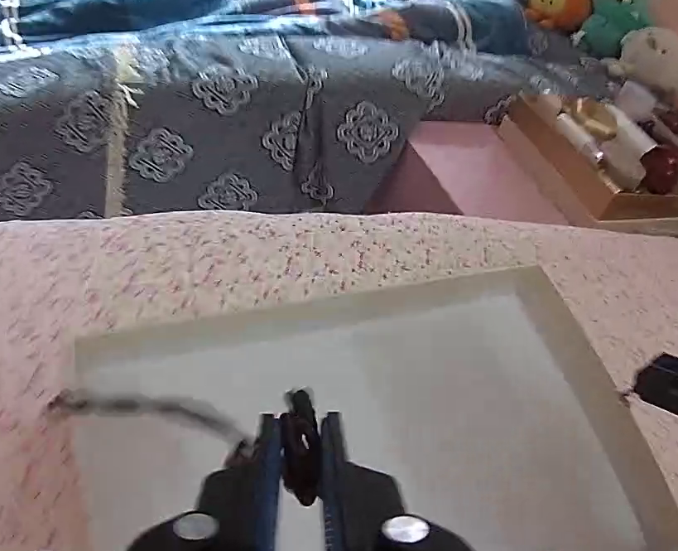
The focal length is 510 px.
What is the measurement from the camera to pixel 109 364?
272 millimetres

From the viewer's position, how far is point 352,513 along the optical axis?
8.1 cm

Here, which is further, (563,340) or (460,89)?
(460,89)

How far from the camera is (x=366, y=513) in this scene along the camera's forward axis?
0.269 feet

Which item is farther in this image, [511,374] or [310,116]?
[310,116]

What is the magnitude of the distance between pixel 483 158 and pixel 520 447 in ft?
1.62

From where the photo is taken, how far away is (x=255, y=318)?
0.29m

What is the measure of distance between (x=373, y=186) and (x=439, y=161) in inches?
4.11

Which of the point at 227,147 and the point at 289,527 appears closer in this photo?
the point at 289,527

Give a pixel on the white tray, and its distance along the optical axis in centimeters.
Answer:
(589, 357), 33.3 centimeters

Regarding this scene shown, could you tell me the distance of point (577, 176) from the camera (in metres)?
0.63

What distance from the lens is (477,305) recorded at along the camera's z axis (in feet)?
1.21

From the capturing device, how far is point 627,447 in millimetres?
298

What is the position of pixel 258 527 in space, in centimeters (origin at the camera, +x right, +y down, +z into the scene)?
(-1.2, 4.0, 7.4)

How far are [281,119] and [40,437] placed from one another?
516mm

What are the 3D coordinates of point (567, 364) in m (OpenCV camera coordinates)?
(0.171, 0.064, 0.351)

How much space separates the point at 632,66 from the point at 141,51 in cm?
99.1

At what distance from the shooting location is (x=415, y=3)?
872 mm

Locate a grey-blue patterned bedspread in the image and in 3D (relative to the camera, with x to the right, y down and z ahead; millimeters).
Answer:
(51,158), at (-350, -149, 549)

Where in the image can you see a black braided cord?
(300, 450)
